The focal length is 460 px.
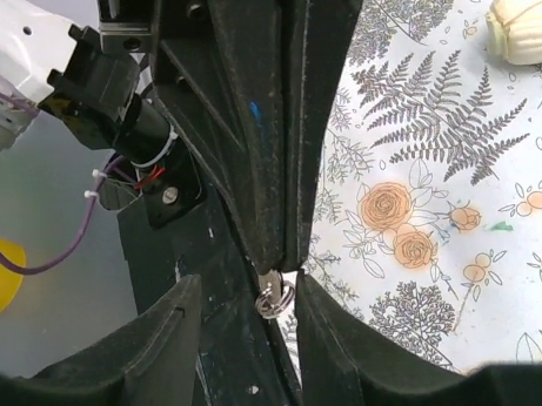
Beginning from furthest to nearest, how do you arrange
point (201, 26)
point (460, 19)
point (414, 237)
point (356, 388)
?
point (460, 19)
point (414, 237)
point (201, 26)
point (356, 388)

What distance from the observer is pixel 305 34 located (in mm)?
120

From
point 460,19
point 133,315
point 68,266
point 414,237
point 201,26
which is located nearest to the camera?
point 201,26

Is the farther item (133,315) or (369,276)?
(133,315)

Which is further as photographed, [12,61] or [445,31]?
[445,31]

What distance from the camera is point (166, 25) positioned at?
0.14m

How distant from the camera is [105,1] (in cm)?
15.6

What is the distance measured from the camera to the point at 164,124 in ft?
1.57

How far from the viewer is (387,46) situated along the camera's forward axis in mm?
412

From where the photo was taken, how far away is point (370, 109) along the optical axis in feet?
1.29

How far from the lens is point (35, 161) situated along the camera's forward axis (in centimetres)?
65.5

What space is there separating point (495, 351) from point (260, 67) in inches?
9.39

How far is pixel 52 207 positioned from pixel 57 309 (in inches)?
5.89

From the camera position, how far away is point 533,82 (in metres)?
0.33

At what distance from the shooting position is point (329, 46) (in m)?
0.12

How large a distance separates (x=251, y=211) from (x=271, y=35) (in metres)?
0.05

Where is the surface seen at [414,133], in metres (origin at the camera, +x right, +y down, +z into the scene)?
(0.110, -0.053, 0.362)

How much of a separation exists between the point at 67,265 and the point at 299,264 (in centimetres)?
45.3

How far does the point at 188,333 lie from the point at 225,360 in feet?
0.86

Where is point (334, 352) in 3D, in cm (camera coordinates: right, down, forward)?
(1.2, 2.8, 8.4)

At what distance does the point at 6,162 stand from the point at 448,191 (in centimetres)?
65.7

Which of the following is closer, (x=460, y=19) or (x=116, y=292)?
(x=460, y=19)

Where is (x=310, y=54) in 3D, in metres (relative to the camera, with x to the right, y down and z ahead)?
(0.010, -0.039, 0.122)
